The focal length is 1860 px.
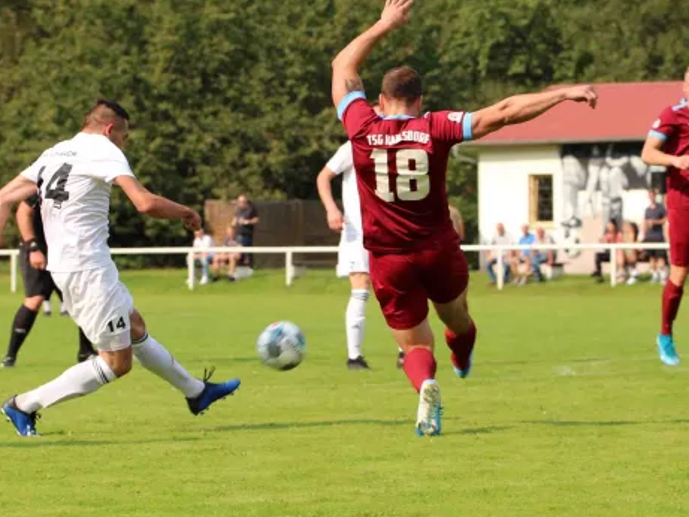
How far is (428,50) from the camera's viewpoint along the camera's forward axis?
197 feet

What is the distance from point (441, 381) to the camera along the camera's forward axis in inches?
568

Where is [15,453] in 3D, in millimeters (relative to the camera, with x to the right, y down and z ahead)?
(-1763, 1046, 9962)

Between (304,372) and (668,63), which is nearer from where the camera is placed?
(304,372)

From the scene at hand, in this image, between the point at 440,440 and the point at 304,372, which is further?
the point at 304,372

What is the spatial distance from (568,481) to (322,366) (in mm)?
8101

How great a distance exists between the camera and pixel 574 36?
71463 mm

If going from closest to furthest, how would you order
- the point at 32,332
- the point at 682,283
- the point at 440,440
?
the point at 440,440 < the point at 682,283 < the point at 32,332

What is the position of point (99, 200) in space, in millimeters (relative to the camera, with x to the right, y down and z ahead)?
(-1408, -331, 10662)

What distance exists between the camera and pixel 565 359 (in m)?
17.1

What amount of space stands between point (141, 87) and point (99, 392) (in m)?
41.6

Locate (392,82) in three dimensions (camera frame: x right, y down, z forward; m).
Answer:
(0.26, -0.95, 10.02)

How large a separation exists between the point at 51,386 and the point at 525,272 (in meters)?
28.6

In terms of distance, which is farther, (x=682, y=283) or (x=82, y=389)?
(x=682, y=283)

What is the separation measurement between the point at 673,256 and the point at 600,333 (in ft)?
19.6

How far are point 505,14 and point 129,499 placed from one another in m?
62.9

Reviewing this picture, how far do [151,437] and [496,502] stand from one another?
328 centimetres

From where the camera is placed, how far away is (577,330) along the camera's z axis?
72.7 feet

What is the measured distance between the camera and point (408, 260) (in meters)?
10.3

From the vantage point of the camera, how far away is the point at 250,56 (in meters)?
56.7

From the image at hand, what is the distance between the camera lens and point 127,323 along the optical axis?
1067 centimetres

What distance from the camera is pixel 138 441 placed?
34.4ft

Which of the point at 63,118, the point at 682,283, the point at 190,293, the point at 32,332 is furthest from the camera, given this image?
the point at 63,118
